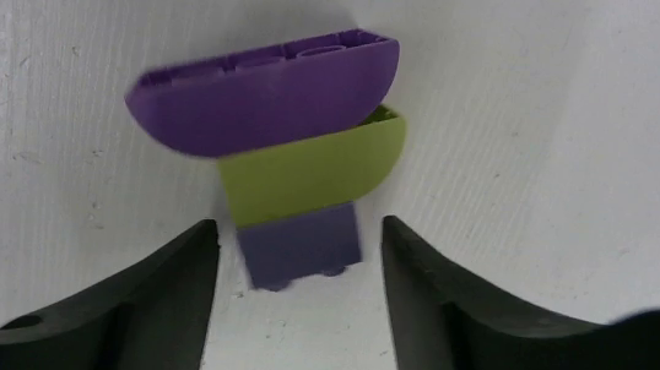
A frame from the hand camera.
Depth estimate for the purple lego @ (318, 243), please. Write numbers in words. thirteen centimetres
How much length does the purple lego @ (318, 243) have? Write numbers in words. three centimetres
